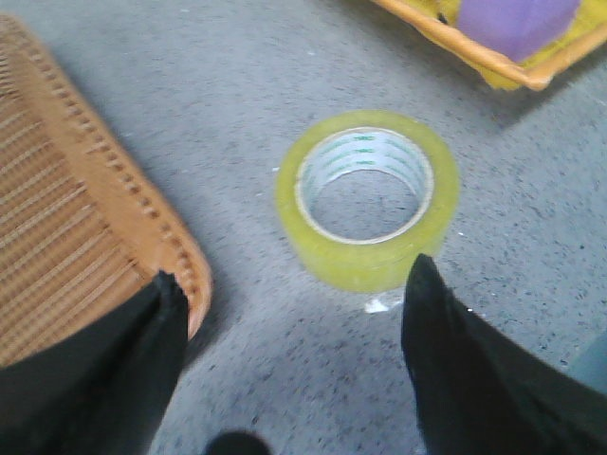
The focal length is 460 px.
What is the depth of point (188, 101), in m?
0.397
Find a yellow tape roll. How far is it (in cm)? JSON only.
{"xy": [389, 142], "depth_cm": 30.2}
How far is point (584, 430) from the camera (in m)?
0.061
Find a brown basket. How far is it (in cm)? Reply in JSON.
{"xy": [89, 231], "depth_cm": 33.3}
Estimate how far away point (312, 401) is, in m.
0.272
